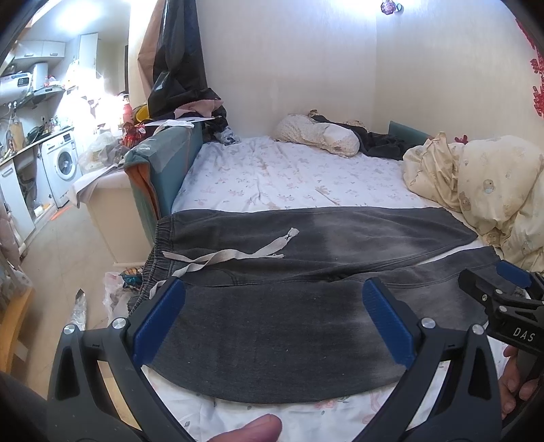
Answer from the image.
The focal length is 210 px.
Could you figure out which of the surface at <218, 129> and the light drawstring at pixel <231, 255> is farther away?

The surface at <218, 129>

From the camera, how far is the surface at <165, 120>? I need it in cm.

79.1 cm

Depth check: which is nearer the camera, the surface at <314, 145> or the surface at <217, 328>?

The surface at <217, 328>

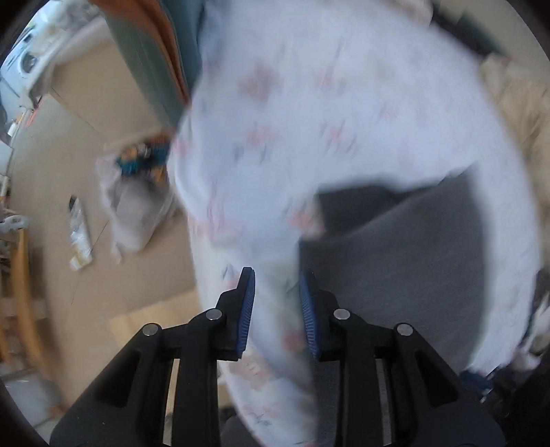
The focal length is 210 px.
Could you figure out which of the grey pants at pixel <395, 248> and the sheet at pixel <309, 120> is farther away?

The sheet

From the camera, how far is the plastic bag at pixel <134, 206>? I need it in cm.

52.5 cm

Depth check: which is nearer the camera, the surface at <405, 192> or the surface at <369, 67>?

The surface at <405, 192>

